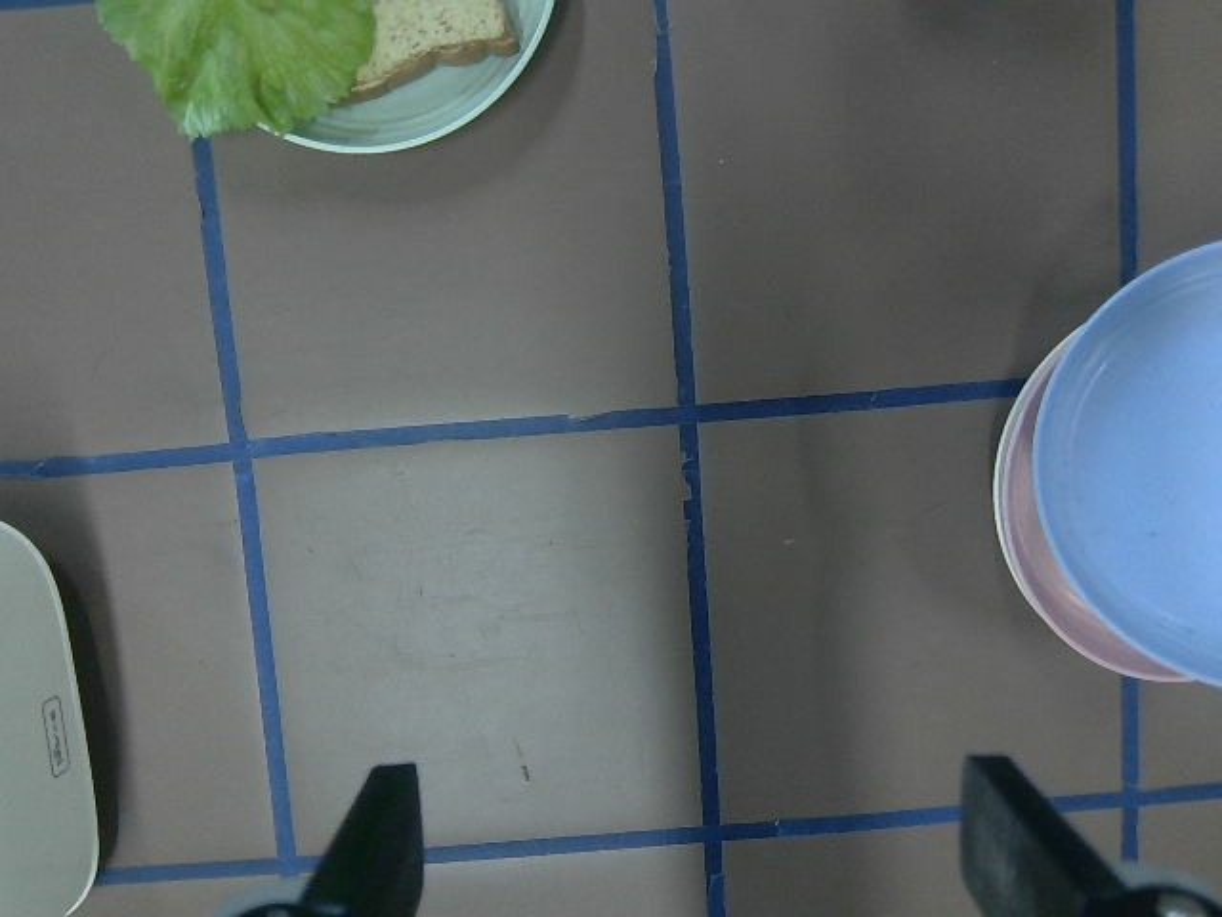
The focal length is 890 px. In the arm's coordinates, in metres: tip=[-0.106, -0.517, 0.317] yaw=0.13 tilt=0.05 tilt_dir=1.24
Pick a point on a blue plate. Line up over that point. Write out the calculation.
Blue plate: pixel (1127, 459)
Spot straight below the gripper: (629, 528)
Offset right in the image ≈ 0.267 m
Offset up in the image ≈ 0.034 m
Image right, in the arm's axes = (cos(yaw), sin(yaw)) = (cos(0.13), sin(0.13)) = (0.992, 0.130)
Image up, in the arm's axes = (-sin(yaw), cos(yaw)) = (-0.130, 0.992)
Move = offset right × image right + offset up × image up = 0.267 × (0.992, 0.130) + 0.034 × (-0.130, 0.992) = (0.260, 0.068) m
Target = tip + move = (-0.106, -0.517) + (0.260, 0.068) = (0.154, -0.449) m
Distance to move = √(0.260² + 0.068²) = 0.269 m
Already lined up (within 0.02 m)? 0.269 ≥ 0.02, so no
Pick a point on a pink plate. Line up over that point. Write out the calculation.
Pink plate: pixel (1033, 564)
Spot straight below the gripper: (629, 528)
Offset right in the image ≈ 0.215 m
Offset up in the image ≈ -0.021 m
Image right, in the arm's axes = (cos(yaw), sin(yaw)) = (cos(0.13), sin(0.13)) = (0.992, 0.130)
Image up, in the arm's axes = (-sin(yaw), cos(yaw)) = (-0.130, 0.992)
Move = offset right × image right + offset up × image up = 0.215 × (0.992, 0.130) + (-0.021) × (-0.130, 0.992) = (0.216, 0.007) m
Target = tip + move = (-0.106, -0.517) + (0.216, 0.007) = (0.110, -0.510) m
Distance to move = √(0.216² + 0.007²) = 0.216 m
Already lined up (within 0.02 m)? 0.216 ≥ 0.02, so no
